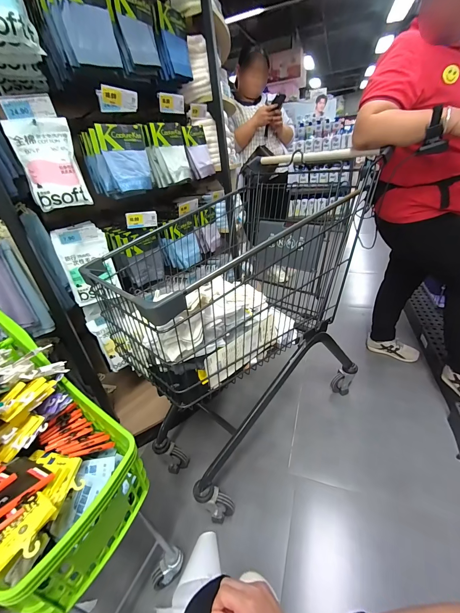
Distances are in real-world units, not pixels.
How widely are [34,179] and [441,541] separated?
1.46m

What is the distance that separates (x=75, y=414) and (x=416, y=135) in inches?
44.10

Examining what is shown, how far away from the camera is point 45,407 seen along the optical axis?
52.3cm

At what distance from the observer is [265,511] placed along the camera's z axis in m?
0.87

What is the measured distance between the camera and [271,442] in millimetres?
1080

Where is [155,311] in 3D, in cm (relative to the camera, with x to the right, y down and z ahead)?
(-12.7, 0.9, 45.1)

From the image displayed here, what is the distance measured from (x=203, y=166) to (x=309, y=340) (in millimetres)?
783

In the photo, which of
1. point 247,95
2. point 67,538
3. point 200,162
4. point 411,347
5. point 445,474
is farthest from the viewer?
point 247,95

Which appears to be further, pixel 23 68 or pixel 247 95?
pixel 247 95

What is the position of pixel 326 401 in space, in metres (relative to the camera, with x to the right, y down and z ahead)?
(0.435, 0.430, 1.194)

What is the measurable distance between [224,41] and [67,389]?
1.57 meters

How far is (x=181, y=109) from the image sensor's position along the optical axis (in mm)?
888

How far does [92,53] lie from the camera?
71.8 cm

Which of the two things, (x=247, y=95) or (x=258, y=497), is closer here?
(x=258, y=497)

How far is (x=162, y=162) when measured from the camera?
0.92m

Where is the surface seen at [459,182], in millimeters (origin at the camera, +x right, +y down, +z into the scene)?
(768, -415, 887)

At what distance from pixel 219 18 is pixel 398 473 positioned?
186.7 centimetres

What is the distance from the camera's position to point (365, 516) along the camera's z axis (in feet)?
2.69

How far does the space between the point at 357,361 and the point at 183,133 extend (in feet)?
4.66

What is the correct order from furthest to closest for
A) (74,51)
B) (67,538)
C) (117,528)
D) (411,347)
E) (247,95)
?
(247,95) → (411,347) → (74,51) → (117,528) → (67,538)

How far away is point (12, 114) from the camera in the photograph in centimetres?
62.8

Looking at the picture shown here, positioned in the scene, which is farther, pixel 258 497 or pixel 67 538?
pixel 258 497

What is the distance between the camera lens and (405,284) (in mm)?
1301
